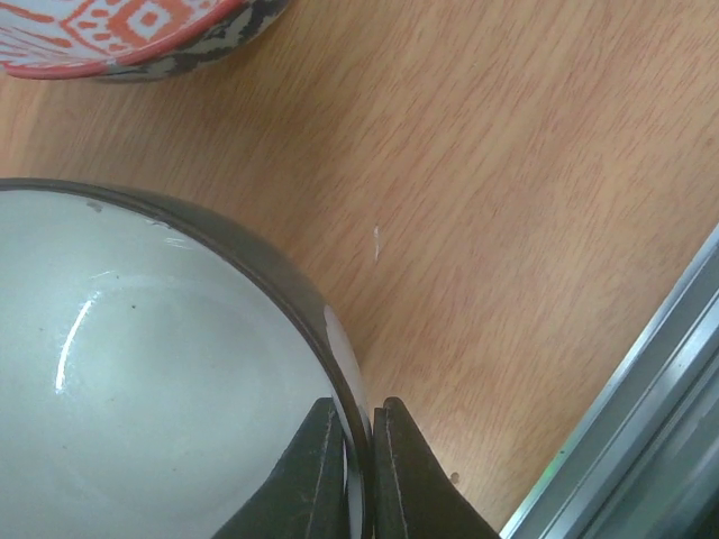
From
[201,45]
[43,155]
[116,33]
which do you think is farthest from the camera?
[43,155]

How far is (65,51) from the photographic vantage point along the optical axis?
10.7 cm

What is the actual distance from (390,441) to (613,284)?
0.09 metres

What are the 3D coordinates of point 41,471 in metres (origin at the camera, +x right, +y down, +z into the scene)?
(-0.084, 0.054, 0.116)

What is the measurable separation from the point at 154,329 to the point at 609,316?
5.12 inches

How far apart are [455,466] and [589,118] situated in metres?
0.11

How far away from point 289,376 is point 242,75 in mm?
90

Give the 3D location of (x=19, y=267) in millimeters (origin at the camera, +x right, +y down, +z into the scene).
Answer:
(-80, 0, 104)

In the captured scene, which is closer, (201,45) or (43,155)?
(201,45)

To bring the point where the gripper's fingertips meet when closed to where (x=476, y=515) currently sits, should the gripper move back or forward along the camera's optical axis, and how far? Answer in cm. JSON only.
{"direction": "back", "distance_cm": 4.3}

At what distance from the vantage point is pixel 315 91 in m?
0.13

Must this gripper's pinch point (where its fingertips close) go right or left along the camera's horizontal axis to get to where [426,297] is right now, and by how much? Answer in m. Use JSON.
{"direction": "right", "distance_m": 0.020}

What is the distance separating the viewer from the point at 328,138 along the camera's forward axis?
0.13 meters

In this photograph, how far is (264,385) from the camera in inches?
4.83

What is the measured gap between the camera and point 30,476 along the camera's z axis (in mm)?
115

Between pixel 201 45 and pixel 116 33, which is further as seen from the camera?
pixel 116 33

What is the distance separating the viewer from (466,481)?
13.3cm

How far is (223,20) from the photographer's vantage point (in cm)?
8.1

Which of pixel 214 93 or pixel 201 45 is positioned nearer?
pixel 201 45

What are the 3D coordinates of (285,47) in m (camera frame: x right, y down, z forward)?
(-0.021, -0.065, 0.130)

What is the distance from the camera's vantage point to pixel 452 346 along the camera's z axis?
5.15 inches

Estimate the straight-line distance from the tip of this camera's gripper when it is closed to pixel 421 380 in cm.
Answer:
4.2

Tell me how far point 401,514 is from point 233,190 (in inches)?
4.22

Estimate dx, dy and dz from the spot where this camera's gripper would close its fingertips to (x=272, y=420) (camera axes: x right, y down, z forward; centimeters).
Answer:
(-2.4, 0.9, 2.6)

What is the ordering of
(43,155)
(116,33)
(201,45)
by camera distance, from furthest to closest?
(43,155) > (116,33) > (201,45)

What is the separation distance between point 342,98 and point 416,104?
0.072 ft

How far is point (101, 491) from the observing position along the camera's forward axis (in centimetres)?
11.9
